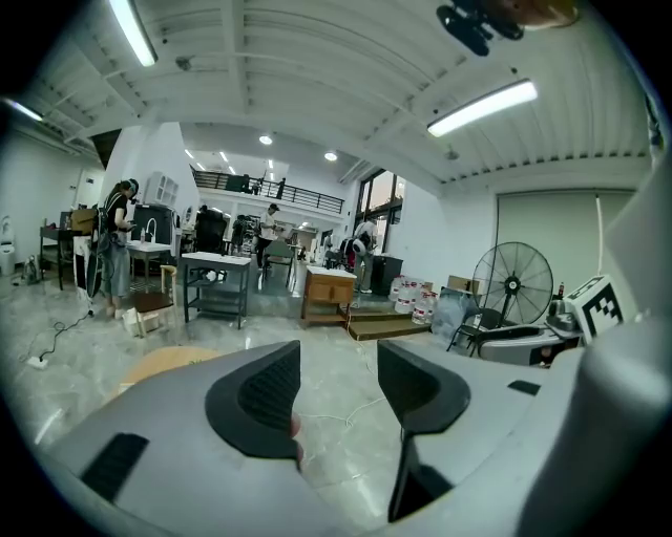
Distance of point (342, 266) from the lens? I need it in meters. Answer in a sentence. The camera is separated from point (342, 266) by 6.467 meters.
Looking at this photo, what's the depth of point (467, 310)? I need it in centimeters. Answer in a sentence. Measured from the camera, point (467, 310) is 185.0 centimeters away.
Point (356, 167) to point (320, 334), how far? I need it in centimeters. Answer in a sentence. The Euclidean distance from point (356, 167) to point (320, 334) measures 681.8 centimeters.
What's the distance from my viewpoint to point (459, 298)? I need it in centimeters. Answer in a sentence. The range from the camera to point (459, 298) is 202.0 centimeters.
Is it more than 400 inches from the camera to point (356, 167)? no
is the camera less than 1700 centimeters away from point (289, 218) yes
